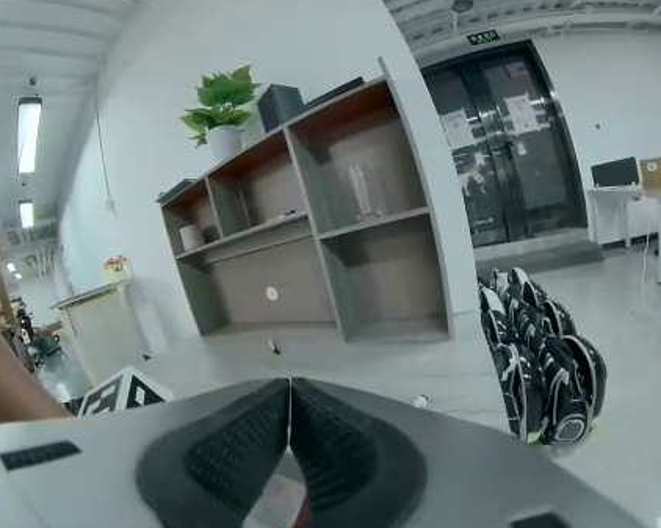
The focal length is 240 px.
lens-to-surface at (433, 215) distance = 44.2 centimetres
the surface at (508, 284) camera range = 147.1 centimetres
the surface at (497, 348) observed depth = 83.4 centimetres
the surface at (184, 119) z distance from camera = 54.9 centimetres
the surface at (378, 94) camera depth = 45.5 centimetres
